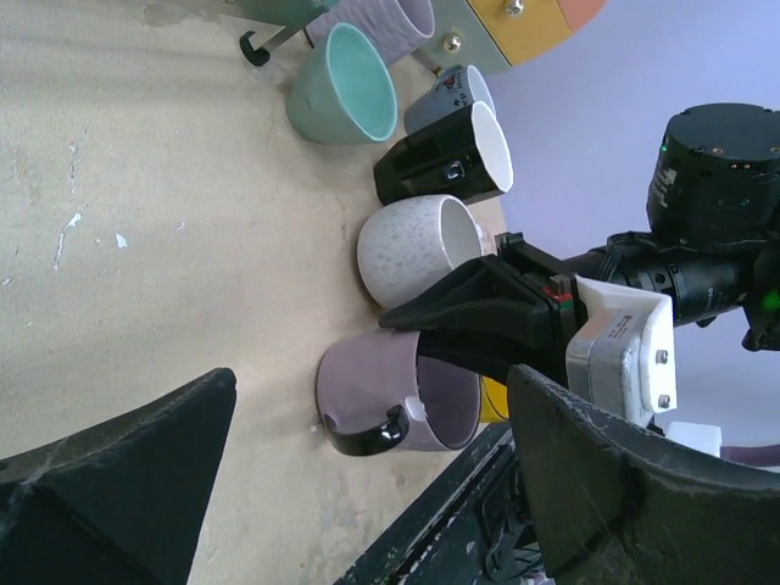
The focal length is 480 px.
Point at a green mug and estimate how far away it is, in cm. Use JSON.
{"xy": [356, 88], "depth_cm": 39.6}
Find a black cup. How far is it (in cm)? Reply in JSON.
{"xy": [458, 157], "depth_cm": 39.1}
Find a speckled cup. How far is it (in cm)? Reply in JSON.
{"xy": [416, 240], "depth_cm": 35.1}
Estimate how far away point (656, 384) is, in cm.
17.5
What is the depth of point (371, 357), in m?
0.300
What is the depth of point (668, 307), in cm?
18.8
